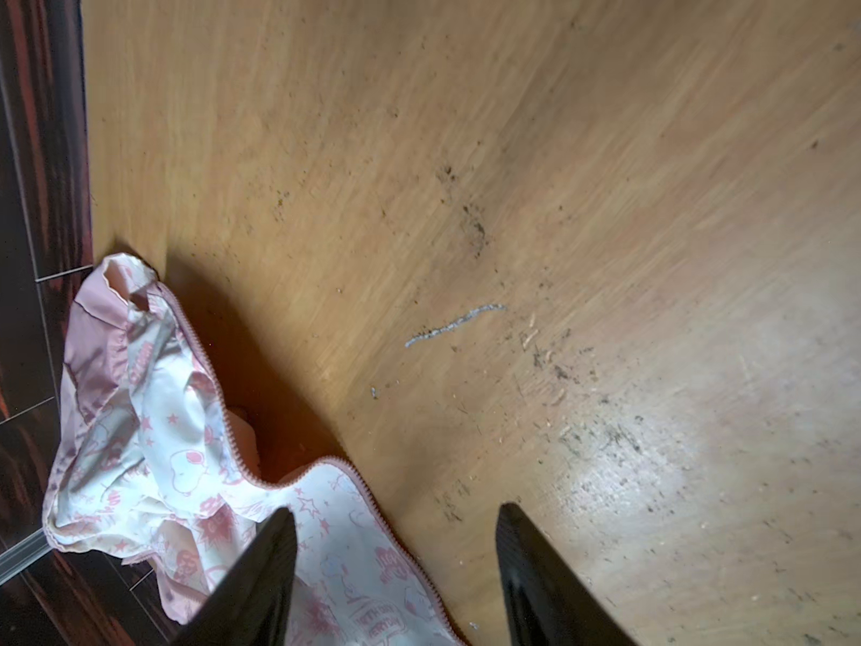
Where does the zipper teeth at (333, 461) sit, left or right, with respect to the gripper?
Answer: The answer is left.
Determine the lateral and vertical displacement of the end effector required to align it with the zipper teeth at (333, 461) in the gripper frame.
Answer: It's 0.044 meters left and 0.135 meters down in the gripper's frame.
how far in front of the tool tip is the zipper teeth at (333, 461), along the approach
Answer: Around 0.148 meters forward.
